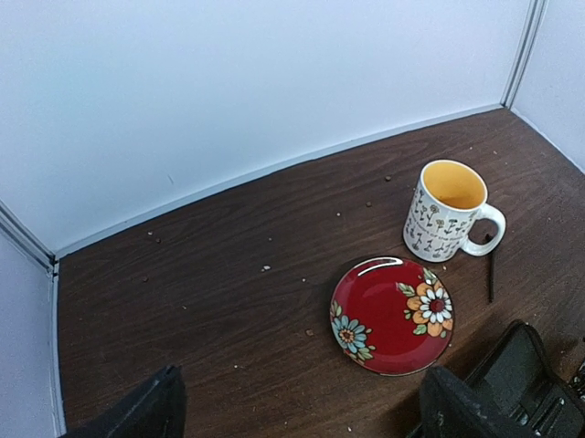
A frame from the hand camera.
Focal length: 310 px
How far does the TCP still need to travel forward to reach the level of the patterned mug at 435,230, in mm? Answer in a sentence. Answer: Along where the gripper points, the separation between its tips and the patterned mug at 435,230 is 260 millimetres.
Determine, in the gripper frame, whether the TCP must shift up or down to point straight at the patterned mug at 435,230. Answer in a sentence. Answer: To aim directly at the patterned mug at 435,230, the end effector must shift, in its own frame, down.
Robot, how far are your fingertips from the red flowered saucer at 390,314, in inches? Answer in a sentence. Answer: Right now, the red flowered saucer at 390,314 is 11.7 inches from the gripper tips.
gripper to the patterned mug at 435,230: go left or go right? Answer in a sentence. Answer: With respect to the fingers, the patterned mug at 435,230 is located on the right.
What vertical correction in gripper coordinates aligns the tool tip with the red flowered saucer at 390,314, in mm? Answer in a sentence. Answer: The gripper's vertical error to the red flowered saucer at 390,314, expressed in its own frame, is 161 millimetres down.
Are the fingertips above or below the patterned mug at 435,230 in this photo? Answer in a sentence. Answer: In the photo, the fingertips are below the patterned mug at 435,230.
